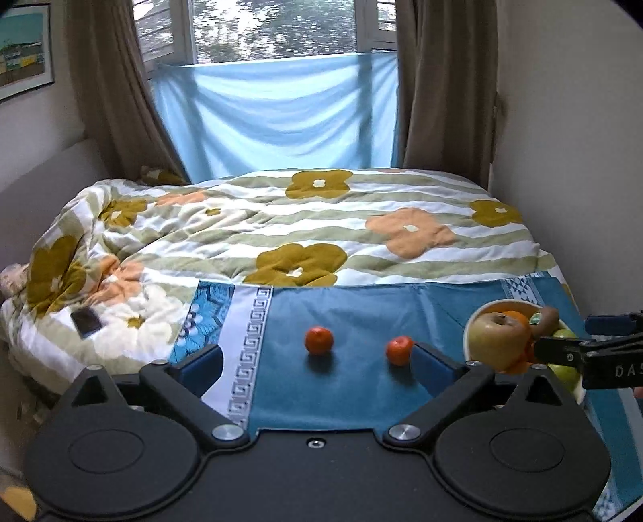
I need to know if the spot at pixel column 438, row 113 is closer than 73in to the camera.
Yep
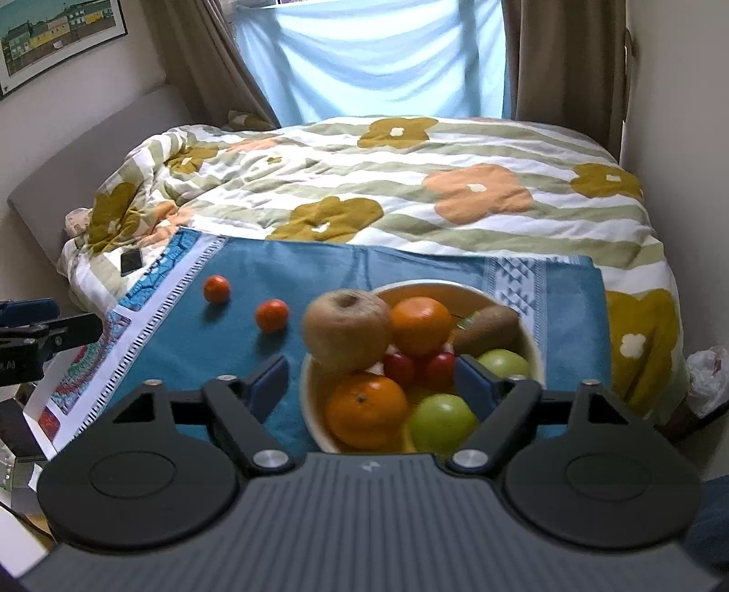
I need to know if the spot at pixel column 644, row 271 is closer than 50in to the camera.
Yep
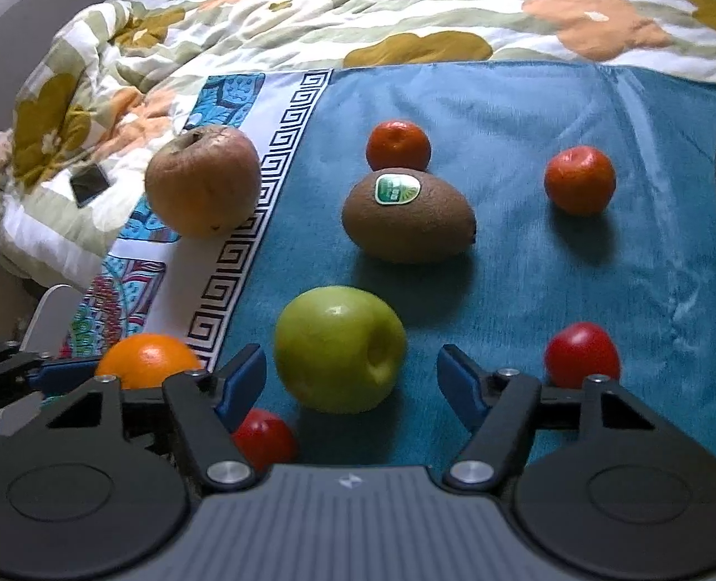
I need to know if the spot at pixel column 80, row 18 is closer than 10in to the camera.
Nope
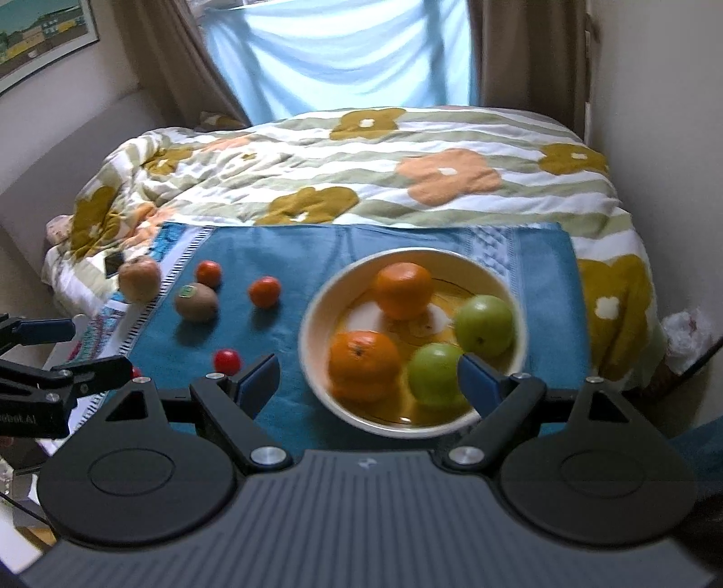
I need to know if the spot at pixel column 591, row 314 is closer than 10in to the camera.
Nope
